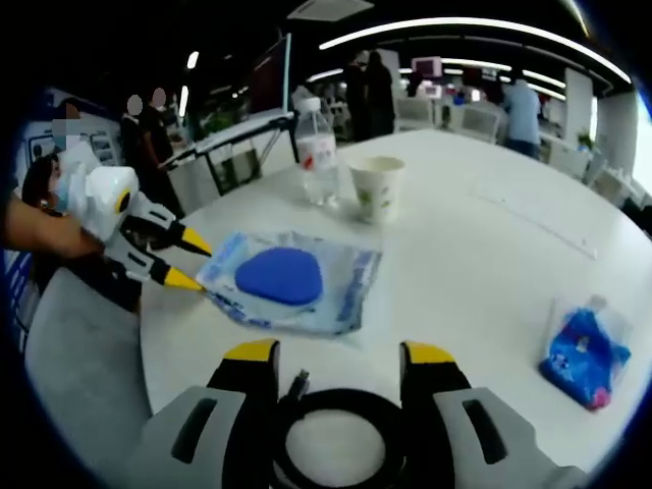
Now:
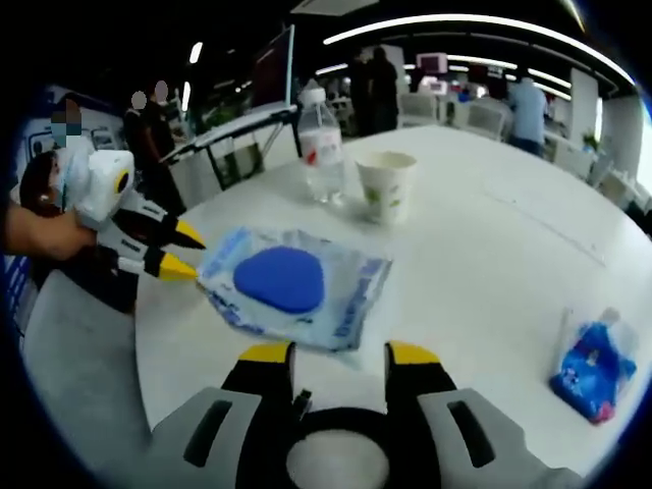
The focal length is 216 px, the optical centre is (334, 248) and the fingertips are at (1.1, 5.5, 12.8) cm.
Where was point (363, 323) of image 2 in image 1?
[362, 306]
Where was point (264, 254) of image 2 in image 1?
[262, 255]
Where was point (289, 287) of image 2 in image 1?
[289, 283]
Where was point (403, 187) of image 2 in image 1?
[393, 189]
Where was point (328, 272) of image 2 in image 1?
[324, 267]
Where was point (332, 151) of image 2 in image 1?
[327, 156]
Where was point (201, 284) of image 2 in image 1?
[203, 287]
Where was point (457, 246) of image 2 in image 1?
[445, 242]
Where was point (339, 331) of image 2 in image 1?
[341, 316]
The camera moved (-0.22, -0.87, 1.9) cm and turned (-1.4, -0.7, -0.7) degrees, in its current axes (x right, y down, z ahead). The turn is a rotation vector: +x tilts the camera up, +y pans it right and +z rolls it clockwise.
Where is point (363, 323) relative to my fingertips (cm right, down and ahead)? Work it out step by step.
Same point in image 1: (362, 306)
Lens distortion: too large to triangulate
Depth by eye: about 17.5 cm
Right of the camera: about 2.5 cm
Down from the camera: about 6.5 cm
Offset = (right, down, depth) - fingertips = (2.5, 6.5, 17.5) - (1.1, 5.5, 12.8) = (1.4, 1.0, 4.7) cm
If I closed now, would that point be between the fingertips? no
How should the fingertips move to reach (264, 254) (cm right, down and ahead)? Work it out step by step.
Same point in image 1: (262, 255)
Lens distortion: small
Corrected for the turn = (262, 255) rotated by (1.4, 0.7, 0.7) degrees = (265, 249)
Parallax in y = 249 - 254 = -5 px, too small to triangulate
Depth by eye: about 24.3 cm
Right of the camera: about -8.2 cm
Down from the camera: about 0.7 cm
Offset = (right, down, depth) - fingertips = (-8.2, 0.7, 24.3) - (1.1, 5.5, 12.8) = (-9.3, -4.8, 11.5) cm
If I closed now, would that point be between the fingertips? no
